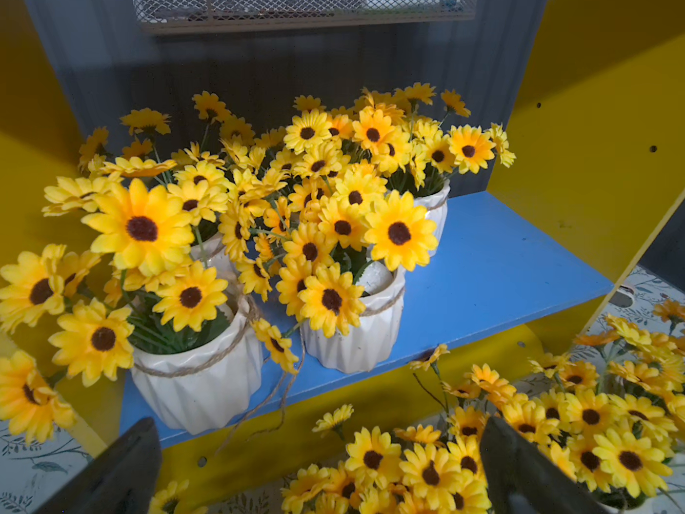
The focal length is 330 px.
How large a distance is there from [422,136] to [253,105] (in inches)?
10.98

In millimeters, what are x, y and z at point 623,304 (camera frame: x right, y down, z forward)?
(433, 67, 546)

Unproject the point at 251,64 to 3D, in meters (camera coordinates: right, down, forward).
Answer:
(-0.130, -0.255, 0.446)

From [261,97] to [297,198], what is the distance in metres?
0.304

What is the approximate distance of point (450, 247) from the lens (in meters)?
0.404

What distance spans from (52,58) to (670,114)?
0.633 meters

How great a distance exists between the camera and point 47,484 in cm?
32.5

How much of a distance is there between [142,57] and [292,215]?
322 millimetres

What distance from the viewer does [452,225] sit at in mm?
437

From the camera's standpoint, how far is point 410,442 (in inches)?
10.61

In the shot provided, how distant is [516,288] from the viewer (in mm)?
360

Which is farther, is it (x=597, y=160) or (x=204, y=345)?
(x=597, y=160)

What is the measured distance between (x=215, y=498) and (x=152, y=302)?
24.4cm

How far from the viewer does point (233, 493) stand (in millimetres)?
335

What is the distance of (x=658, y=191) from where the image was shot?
0.327 metres

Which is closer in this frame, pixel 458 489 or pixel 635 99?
pixel 458 489

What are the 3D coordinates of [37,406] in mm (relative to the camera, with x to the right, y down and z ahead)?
(-127, 58, 129)

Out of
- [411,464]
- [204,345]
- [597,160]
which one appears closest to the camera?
[204,345]

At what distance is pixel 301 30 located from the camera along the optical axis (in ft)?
1.481

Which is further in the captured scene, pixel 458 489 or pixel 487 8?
pixel 487 8

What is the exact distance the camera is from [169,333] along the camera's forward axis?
7.70 inches

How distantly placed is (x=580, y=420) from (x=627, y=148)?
0.246m

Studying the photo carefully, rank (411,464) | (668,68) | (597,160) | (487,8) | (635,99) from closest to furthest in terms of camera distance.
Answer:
1. (411,464)
2. (668,68)
3. (635,99)
4. (597,160)
5. (487,8)
